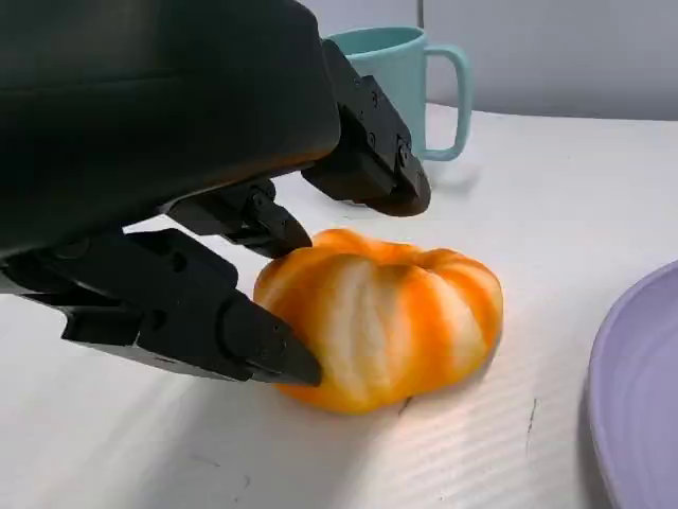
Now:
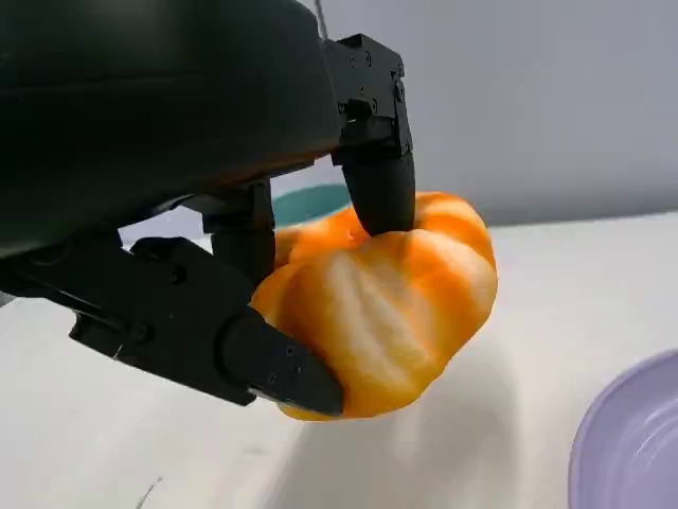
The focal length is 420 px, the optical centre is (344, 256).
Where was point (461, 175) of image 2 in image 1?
[545, 58]
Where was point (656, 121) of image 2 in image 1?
out of view
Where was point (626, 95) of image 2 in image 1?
out of view
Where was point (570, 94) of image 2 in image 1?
out of view
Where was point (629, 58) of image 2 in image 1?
out of view
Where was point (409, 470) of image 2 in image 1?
hidden
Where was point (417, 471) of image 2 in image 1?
hidden
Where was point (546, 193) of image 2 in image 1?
[640, 92]
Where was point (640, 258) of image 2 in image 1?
out of view
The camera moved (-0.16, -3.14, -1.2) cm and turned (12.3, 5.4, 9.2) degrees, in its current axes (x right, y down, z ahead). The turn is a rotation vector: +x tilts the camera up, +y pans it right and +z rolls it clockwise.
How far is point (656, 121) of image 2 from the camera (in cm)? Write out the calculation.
Same point in image 1: out of view, so can't triangulate
Estimated depth ≈ 34.6 cm
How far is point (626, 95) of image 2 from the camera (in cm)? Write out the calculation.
Same point in image 1: out of view, so can't triangulate
Estimated depth ≈ 34.0 cm
